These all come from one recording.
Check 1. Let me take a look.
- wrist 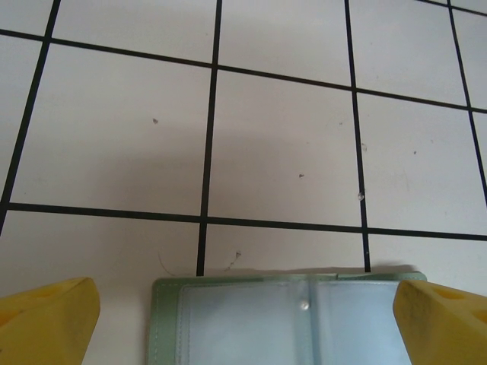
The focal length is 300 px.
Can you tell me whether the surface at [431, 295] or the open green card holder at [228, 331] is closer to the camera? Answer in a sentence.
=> Measured from the camera, the closer of the surface at [431, 295] and the open green card holder at [228, 331] is the surface at [431, 295].
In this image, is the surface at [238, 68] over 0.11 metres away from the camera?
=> yes
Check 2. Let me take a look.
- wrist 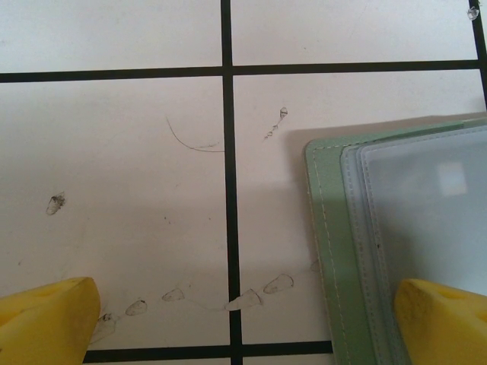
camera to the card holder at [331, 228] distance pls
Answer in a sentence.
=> Along the camera's viewing axis, the card holder at [331, 228] is 0.105 metres out.
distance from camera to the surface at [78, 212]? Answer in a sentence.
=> Looking through the camera, the surface at [78, 212] is about 0.106 metres away.
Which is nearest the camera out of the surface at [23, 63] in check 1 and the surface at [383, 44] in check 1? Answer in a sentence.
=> For the surface at [23, 63] in check 1 versus the surface at [383, 44] in check 1, closer to the camera is the surface at [23, 63] in check 1.
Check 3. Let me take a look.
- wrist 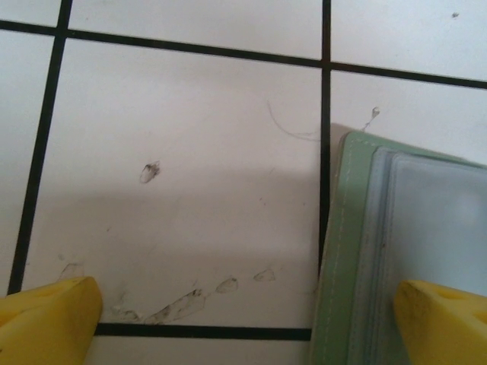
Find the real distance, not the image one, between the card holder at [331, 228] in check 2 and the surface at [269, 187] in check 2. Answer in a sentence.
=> distance from the card holder at [331, 228] in check 2 to the surface at [269, 187] in check 2 is roughly 0.026 metres
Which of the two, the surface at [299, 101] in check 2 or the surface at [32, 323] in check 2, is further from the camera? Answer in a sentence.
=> Of the surface at [299, 101] in check 2 and the surface at [32, 323] in check 2, the one farther from the camera is the surface at [299, 101] in check 2.
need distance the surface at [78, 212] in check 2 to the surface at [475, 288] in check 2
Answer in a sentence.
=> Measured point to point, the surface at [78, 212] in check 2 and the surface at [475, 288] in check 2 are 0.138 metres apart.
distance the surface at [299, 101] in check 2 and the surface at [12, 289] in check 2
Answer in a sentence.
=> The distance from the surface at [299, 101] in check 2 to the surface at [12, 289] in check 2 is 0.121 metres.
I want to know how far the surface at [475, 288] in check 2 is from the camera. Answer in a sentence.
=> Along the camera's viewing axis, the surface at [475, 288] in check 2 is 0.099 metres out.
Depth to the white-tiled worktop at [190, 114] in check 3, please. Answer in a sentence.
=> The scene depth at the white-tiled worktop at [190, 114] in check 3 is 0.109 metres.
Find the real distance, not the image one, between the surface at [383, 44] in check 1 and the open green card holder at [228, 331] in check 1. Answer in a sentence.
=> In the real scene, the surface at [383, 44] in check 1 and the open green card holder at [228, 331] in check 1 are separated by 0.231 metres, point to point.
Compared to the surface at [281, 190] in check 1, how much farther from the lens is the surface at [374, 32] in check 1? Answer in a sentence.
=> Subtracting the depth of the surface at [281, 190] in check 1 from that of the surface at [374, 32] in check 1 gives 0.051 metres.
